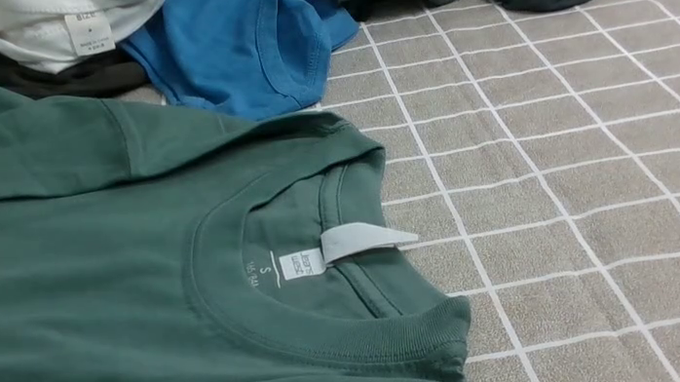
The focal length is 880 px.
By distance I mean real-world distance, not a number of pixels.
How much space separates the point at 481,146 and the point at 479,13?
198mm

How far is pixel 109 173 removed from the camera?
0.491 meters

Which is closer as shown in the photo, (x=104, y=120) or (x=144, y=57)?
(x=104, y=120)

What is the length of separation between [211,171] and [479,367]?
21.6cm

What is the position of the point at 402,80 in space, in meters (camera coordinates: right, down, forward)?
(0.040, -0.070, 0.566)

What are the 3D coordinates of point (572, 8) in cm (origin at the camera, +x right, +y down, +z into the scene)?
(16.5, -13.0, 64.0)

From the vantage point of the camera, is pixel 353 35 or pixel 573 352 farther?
pixel 353 35

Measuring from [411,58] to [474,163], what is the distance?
0.481 ft

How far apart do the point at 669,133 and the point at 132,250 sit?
0.940 ft

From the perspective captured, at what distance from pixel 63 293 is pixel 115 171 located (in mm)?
100

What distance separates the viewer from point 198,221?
449 mm

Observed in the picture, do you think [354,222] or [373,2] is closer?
[354,222]

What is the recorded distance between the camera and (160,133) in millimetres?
504

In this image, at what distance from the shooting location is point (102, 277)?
41.7 centimetres

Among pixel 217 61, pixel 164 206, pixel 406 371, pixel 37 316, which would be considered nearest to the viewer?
pixel 406 371

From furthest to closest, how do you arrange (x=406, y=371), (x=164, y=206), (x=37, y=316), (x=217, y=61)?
1. (x=217, y=61)
2. (x=164, y=206)
3. (x=37, y=316)
4. (x=406, y=371)

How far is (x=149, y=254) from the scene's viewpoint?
0.428 metres

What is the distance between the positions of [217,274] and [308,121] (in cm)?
13.2

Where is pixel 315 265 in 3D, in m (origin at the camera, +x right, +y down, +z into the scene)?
(-0.012, 0.035, 0.408)

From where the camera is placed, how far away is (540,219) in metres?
0.419

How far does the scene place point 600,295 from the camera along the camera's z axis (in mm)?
368

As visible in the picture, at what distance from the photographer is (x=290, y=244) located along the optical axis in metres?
0.424

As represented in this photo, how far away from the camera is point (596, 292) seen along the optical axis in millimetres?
371
